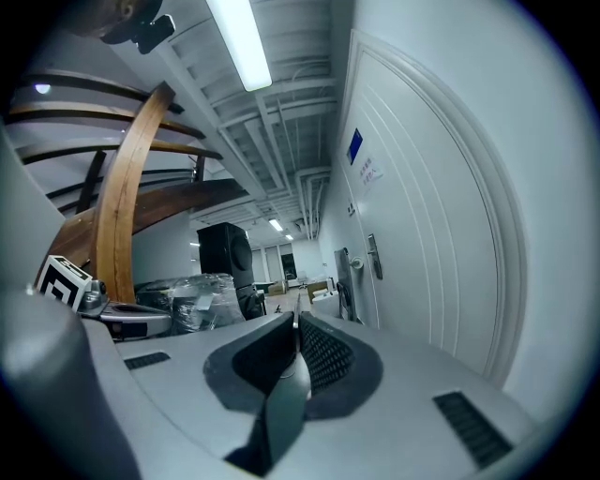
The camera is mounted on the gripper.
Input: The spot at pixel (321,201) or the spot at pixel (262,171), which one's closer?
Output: the spot at pixel (262,171)
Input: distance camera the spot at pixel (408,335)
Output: 0.62m
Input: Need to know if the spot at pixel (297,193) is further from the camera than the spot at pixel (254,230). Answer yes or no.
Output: no
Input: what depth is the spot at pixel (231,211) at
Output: 3.02m
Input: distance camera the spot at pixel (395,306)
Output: 0.78m
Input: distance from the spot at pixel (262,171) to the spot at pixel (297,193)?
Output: 0.79m
